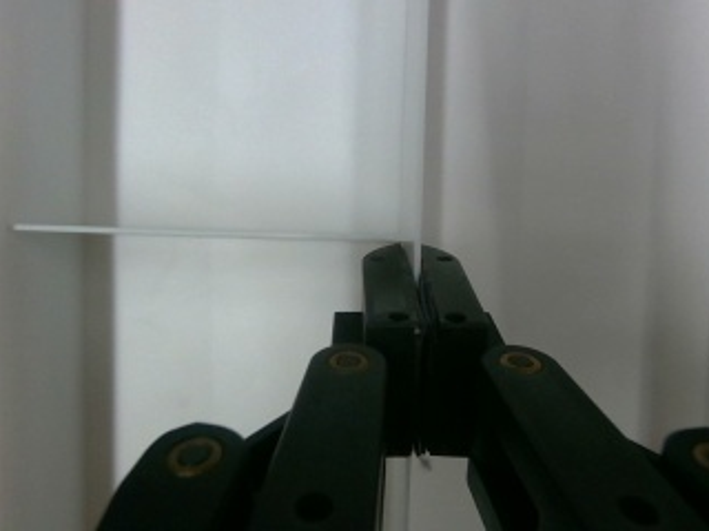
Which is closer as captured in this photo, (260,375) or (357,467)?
(357,467)

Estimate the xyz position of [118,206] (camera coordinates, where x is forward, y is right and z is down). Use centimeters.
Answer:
(18.5, -9.1, -2.3)

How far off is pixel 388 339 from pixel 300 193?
0.112 meters

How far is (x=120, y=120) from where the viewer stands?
0.605 ft

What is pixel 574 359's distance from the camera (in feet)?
0.618

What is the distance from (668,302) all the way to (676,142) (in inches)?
2.46

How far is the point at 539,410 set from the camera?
64mm

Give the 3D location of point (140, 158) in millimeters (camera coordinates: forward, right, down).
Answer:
(185, -82, -41)

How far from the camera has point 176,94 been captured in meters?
0.184

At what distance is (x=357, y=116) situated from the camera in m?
0.183

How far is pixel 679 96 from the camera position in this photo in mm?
185

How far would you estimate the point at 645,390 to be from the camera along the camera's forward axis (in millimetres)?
190

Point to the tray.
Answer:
(417, 133)

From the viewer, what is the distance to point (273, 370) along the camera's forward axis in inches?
7.40

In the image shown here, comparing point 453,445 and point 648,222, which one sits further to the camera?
point 648,222

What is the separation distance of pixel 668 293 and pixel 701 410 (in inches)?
1.95

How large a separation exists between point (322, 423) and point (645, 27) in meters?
0.204

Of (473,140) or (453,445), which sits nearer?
(453,445)
